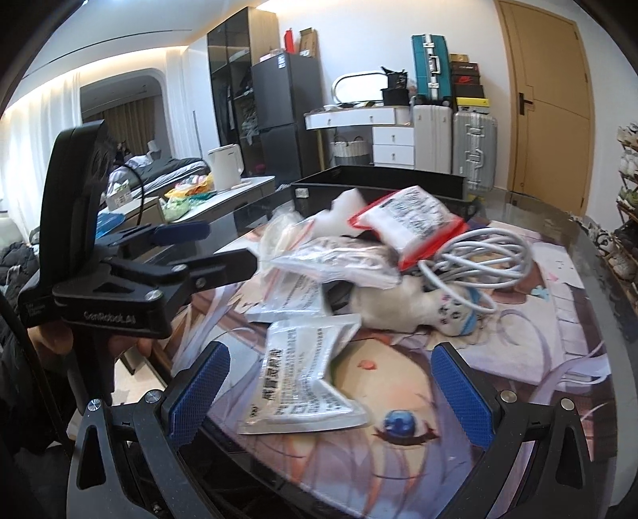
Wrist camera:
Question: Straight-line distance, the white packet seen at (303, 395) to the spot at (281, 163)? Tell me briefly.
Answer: Roughly 2.58m.

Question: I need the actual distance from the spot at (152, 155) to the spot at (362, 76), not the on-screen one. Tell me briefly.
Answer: Around 3.57m.

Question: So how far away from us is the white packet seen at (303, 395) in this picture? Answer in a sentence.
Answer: Its depth is about 0.12m.

